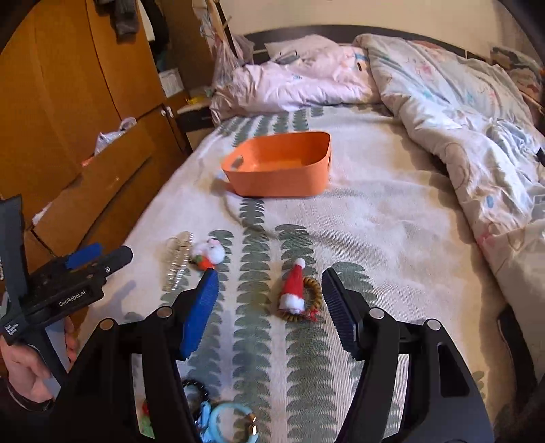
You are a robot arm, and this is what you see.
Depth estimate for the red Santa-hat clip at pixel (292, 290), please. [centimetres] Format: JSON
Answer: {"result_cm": 22.3}
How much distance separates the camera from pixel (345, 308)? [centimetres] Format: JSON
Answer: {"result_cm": 8.0}
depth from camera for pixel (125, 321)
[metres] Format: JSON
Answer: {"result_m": 0.241}
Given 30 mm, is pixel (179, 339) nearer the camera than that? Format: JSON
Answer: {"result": false}
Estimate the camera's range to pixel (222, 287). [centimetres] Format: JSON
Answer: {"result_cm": 27.7}
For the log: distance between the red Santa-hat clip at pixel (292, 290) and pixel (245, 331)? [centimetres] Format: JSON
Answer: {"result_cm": 7.7}
